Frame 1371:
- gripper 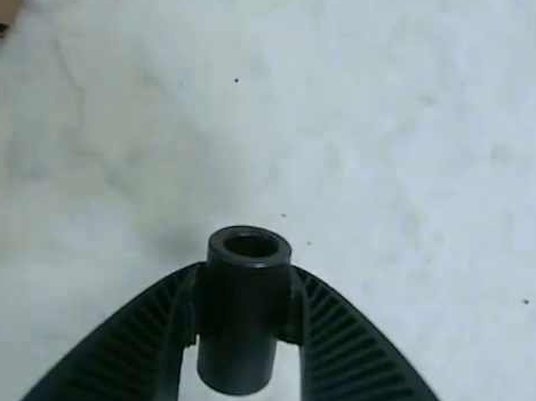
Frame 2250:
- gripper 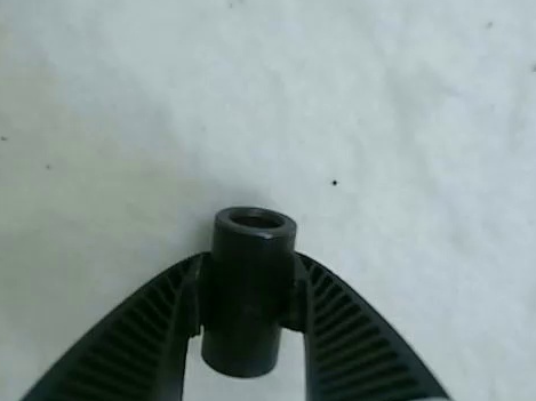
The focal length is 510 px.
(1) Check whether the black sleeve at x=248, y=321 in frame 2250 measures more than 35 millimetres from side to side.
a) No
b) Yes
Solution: a)
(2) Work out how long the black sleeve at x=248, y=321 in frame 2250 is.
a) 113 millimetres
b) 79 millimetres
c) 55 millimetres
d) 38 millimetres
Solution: d)
